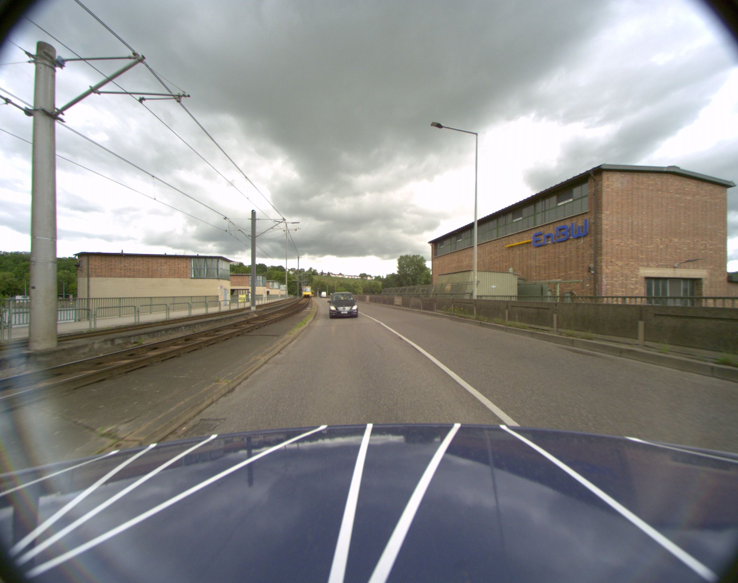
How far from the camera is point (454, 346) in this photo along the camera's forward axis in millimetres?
7775

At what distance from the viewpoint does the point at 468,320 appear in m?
11.8

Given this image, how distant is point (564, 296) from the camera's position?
17793 millimetres

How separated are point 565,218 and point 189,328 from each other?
2296 centimetres

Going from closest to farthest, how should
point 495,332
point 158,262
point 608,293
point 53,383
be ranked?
point 53,383, point 495,332, point 608,293, point 158,262

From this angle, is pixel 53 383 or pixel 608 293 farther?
pixel 608 293

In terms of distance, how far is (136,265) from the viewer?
26.7 metres

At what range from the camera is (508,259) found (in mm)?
22835

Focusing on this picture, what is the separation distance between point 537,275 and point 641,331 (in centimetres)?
1623

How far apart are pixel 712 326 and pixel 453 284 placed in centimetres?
1481

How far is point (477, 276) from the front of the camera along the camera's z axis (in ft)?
47.3

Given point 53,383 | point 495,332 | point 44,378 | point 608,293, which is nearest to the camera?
point 53,383

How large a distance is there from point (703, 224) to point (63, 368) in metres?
31.7

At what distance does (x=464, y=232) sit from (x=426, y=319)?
61.0ft

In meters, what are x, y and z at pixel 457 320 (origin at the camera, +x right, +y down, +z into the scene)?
(4.29, 1.26, 12.79)

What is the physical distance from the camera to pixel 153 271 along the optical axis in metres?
27.1

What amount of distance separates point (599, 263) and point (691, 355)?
13.8 meters

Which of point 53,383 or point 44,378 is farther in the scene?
point 44,378

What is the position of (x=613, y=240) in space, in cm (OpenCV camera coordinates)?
(1456, -322, 1554)

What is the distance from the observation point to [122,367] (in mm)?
5246

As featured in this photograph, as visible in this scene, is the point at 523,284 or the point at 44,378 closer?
the point at 44,378

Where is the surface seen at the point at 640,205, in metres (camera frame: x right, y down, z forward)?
(16.68, -5.48, 15.99)

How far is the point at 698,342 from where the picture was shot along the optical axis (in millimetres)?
4604
